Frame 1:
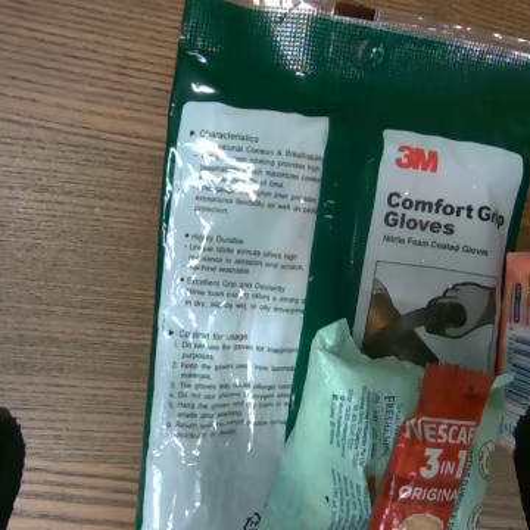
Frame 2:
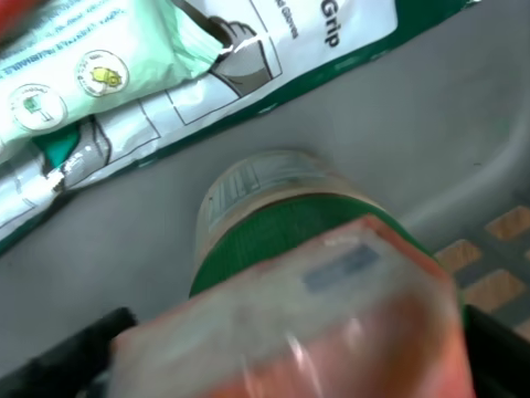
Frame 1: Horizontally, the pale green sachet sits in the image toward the right.
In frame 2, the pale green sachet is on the left.
